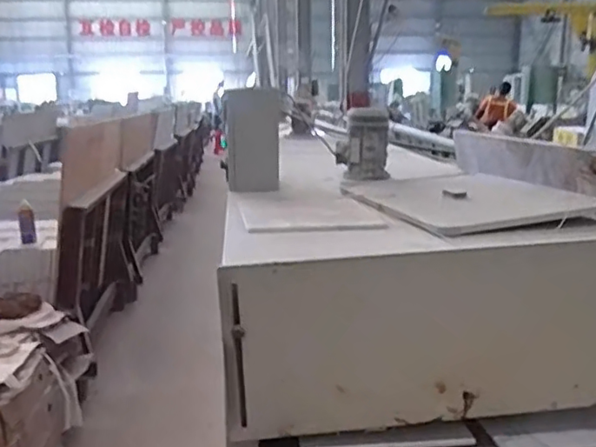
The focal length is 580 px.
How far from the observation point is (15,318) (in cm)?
199.6

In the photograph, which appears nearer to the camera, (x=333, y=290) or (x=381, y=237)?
(x=333, y=290)

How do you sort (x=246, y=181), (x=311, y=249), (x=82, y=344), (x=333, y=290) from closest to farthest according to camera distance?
(x=333, y=290), (x=311, y=249), (x=246, y=181), (x=82, y=344)

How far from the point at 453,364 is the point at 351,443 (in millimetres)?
213

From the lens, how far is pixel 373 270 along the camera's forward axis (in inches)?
37.09

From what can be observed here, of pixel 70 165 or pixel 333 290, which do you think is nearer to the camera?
pixel 333 290

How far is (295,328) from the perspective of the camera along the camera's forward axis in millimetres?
936

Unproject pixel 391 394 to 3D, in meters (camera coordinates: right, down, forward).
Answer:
(0.155, 0.283, 0.966)

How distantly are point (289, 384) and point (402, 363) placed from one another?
19.0 cm

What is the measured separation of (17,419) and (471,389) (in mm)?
1133

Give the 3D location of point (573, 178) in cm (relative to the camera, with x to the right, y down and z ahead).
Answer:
(66.7, -10.8, 140.9)

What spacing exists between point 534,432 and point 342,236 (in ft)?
1.66

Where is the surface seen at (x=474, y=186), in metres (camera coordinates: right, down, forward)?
(0.459, -0.096, 1.514)

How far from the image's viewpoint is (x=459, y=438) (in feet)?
3.28

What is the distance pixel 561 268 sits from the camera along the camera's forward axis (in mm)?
943

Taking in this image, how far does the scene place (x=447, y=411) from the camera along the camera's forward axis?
960mm

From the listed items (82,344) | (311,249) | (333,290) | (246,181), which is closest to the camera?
(333,290)

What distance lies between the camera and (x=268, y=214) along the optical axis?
132.5 cm

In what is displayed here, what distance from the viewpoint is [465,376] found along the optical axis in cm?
96.4

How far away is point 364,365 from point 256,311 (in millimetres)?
209

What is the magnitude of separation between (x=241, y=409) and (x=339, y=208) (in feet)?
2.00

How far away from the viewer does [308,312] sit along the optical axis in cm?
93.7
